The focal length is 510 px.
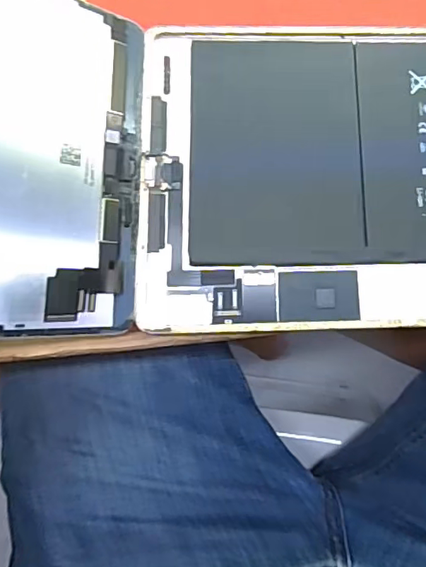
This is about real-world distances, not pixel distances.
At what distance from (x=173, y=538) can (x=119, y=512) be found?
4.4cm

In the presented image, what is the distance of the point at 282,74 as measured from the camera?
0.27 metres

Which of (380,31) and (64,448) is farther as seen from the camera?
(64,448)

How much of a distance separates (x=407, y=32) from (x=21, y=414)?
388mm

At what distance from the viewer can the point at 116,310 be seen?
25.4 cm

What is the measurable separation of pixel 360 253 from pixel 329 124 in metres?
0.07

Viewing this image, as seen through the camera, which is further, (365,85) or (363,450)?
(363,450)

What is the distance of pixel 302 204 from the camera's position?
26.6 centimetres

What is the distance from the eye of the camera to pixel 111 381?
42.0cm

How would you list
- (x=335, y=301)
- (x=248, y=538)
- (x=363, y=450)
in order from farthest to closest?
(x=363, y=450) > (x=248, y=538) > (x=335, y=301)

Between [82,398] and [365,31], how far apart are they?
329 mm

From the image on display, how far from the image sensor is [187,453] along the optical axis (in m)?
0.42

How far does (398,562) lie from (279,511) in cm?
9.4

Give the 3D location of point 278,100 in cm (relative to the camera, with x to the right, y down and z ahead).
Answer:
(3.6, -10.2, 26.8)

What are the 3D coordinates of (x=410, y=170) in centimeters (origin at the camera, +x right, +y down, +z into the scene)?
(10.7, -6.1, 26.0)

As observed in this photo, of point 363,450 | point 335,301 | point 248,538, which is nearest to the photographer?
point 335,301

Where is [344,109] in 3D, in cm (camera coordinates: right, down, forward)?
(7.3, -9.6, 26.4)

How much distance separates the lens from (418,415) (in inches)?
19.45

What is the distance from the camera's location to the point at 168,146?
0.882 ft

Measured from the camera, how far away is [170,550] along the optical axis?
1.357 feet

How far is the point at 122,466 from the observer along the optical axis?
1.378ft

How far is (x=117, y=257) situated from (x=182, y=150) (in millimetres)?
67
